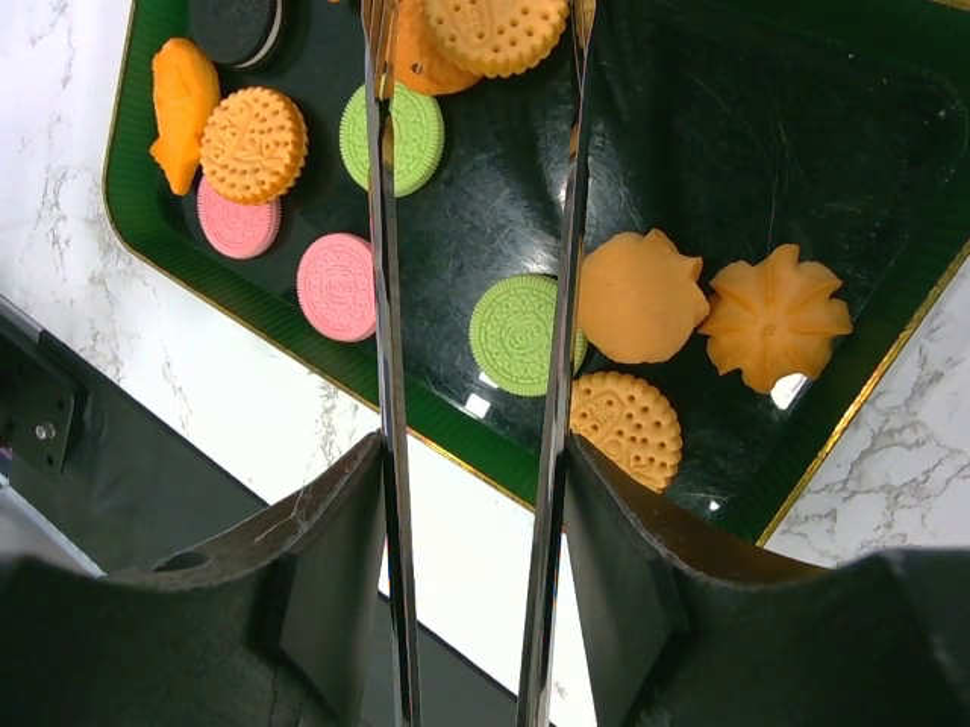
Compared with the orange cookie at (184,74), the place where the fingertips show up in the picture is lower.
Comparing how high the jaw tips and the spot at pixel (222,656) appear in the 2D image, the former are higher.
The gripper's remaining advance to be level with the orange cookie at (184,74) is 17.4 centimetres.
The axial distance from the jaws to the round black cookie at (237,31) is 17.8 centimetres.
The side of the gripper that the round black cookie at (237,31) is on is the left.
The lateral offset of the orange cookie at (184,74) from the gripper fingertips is 12.3 centimetres left.
